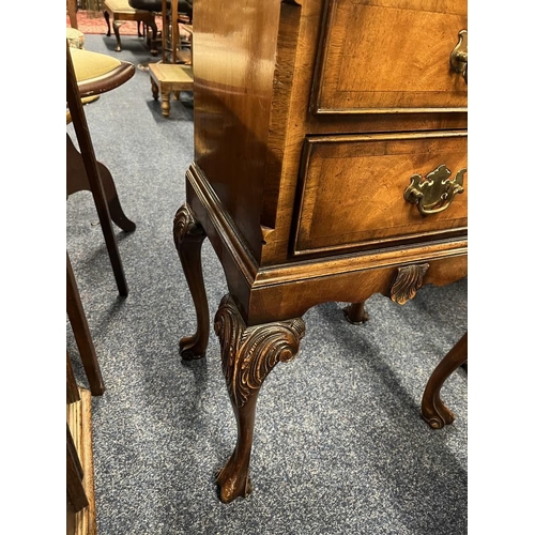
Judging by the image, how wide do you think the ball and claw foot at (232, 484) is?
About 6.0 cm, judging by the image.

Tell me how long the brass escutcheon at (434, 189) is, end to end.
Estimated 9.6 cm.

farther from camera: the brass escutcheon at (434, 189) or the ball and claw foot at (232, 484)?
I'd go with the ball and claw foot.

